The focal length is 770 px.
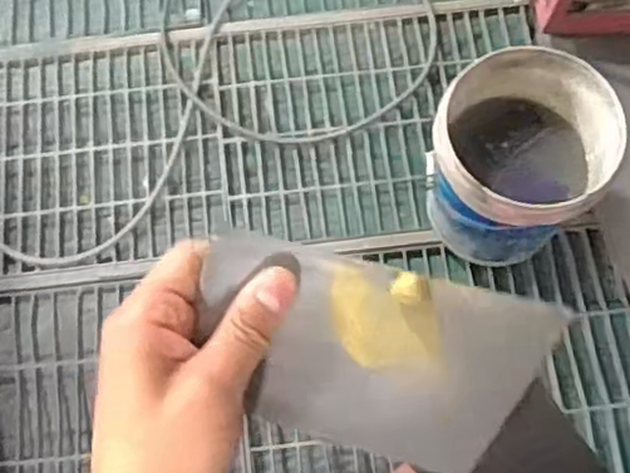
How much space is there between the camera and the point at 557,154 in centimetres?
146.1

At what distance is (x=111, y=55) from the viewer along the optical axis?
1.813 meters

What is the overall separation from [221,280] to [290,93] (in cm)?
148.7

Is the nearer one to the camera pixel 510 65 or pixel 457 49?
pixel 510 65

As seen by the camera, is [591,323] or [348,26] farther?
[348,26]

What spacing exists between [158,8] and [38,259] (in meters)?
0.659

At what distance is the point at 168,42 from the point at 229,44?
142 mm

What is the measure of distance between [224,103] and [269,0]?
0.290 metres

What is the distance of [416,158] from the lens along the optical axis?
169.2 cm

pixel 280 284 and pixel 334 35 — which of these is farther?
pixel 334 35

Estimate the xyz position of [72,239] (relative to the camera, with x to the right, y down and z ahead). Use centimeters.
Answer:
(-52.8, 0.5, 167.8)

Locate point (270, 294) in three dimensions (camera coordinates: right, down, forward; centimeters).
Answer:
(-1.8, 2.3, 31.0)

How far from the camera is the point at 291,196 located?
5.519 feet

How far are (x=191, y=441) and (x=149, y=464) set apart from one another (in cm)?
1.7

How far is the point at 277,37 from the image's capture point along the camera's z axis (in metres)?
1.813

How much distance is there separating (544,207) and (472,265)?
0.378m

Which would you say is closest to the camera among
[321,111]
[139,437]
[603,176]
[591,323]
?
[139,437]

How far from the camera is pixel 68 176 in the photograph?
5.657 feet

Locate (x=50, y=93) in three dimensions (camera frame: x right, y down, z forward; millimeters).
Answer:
(-614, -332, 1796)

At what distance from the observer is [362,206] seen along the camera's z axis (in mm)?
1663

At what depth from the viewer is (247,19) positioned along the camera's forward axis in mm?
1833

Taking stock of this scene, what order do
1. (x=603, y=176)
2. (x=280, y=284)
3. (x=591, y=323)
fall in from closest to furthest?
(x=280, y=284) → (x=603, y=176) → (x=591, y=323)

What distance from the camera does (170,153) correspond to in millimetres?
1724
